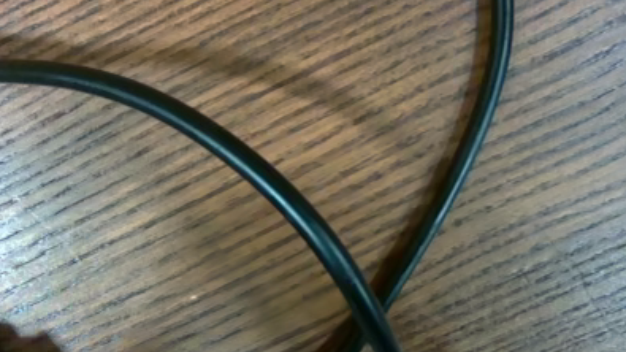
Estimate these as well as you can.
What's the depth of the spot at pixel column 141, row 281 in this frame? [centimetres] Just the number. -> 9.2
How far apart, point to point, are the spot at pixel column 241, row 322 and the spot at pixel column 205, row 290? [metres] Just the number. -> 0.009
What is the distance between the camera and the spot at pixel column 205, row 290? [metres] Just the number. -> 0.093
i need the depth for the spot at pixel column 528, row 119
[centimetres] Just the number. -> 9.1
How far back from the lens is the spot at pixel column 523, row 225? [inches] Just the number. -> 3.7
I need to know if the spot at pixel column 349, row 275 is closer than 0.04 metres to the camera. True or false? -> false
